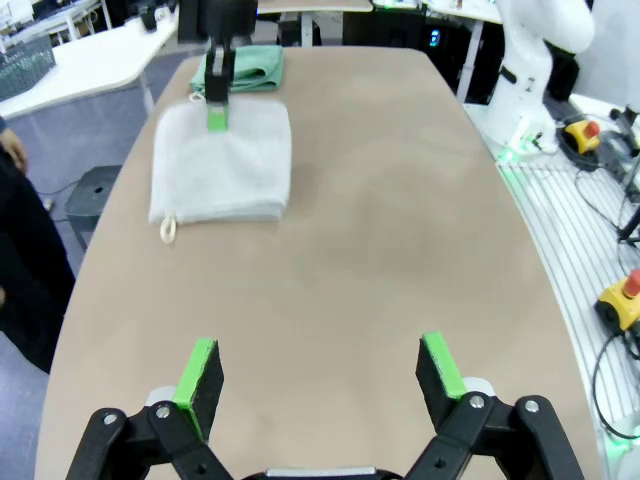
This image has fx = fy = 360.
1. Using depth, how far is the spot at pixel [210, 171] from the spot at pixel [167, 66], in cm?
291.2 cm
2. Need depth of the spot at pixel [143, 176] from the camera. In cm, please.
50.5 cm
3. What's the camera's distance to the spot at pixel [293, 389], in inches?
12.6 in
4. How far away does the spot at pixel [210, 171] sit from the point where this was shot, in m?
0.433 m
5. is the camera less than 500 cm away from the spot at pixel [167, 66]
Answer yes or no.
yes
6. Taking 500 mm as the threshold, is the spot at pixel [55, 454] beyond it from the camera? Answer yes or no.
no
